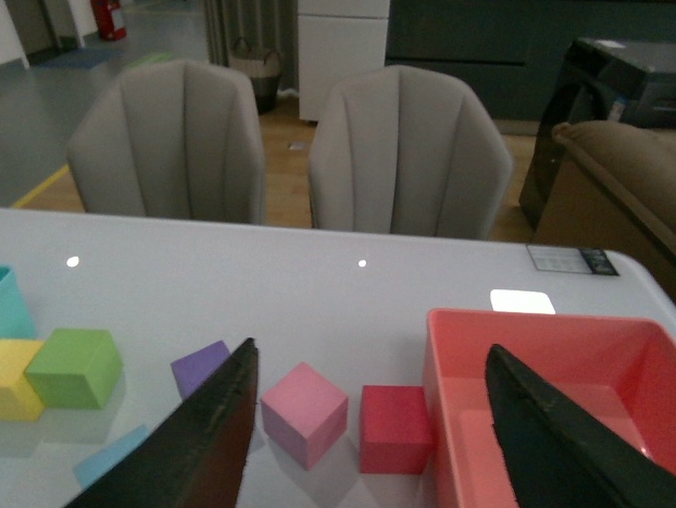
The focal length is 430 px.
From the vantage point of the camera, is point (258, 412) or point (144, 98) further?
point (144, 98)

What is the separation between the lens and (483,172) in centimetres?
101.3

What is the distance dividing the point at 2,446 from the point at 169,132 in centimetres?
78.3

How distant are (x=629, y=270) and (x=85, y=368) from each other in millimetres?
785

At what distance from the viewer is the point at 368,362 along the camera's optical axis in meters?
0.524

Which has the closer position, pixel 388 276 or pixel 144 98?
pixel 388 276

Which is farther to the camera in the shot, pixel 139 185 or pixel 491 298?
pixel 139 185

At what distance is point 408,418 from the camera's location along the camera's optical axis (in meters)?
0.397

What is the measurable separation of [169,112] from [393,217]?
601 millimetres

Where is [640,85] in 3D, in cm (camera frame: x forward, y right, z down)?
(146.0, 101.8, -56.7)

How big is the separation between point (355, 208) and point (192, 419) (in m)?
0.992

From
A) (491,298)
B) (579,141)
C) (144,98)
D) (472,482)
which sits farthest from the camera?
(579,141)

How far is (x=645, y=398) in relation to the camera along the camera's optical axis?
452 millimetres

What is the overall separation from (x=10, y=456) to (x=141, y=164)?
781 mm

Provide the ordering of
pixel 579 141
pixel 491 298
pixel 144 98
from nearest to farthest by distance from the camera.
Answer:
pixel 491 298 → pixel 144 98 → pixel 579 141

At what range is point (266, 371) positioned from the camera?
1.671ft

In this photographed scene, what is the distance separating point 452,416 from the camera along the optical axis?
1.523ft

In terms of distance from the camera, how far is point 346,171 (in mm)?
982

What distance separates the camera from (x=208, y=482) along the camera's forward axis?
0.071 metres

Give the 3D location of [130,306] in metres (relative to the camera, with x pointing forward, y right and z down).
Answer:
(0.592, -0.286, 0.072)

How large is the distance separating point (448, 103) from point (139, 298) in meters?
0.782

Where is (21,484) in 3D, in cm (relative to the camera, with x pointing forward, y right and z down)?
(39.5, -29.6, 21.5)

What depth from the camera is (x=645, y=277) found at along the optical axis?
0.691 meters
